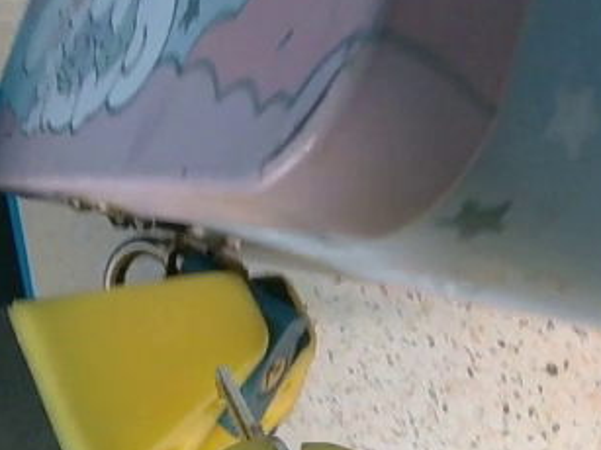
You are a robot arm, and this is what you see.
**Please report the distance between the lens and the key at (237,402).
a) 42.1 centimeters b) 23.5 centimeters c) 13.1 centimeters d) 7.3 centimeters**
c

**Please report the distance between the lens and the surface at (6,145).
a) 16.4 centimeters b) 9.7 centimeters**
a

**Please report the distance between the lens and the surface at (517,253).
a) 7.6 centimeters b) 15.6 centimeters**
a

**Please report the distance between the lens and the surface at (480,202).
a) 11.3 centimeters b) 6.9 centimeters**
b

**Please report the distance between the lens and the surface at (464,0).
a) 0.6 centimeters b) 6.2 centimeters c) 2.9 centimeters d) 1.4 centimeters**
b

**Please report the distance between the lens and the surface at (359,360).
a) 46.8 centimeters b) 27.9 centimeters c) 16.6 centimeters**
b

